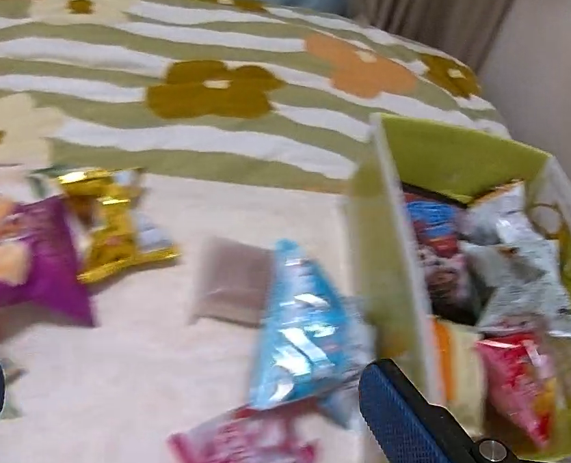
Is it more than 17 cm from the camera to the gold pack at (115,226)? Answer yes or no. Yes
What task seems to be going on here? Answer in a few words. Sorting small packets into a box
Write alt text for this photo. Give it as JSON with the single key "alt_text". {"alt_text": "Colourful small packets on a pale surface beside an open green box holding more packets, with a striped flowered cloth behind."}
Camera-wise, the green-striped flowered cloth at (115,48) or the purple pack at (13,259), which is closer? The purple pack
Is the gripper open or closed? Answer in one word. Open
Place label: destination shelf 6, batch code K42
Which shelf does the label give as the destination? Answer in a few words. Shelf 6
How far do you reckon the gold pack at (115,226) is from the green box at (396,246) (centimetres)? 22.2 cm
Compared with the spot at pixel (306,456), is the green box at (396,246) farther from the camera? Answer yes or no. Yes
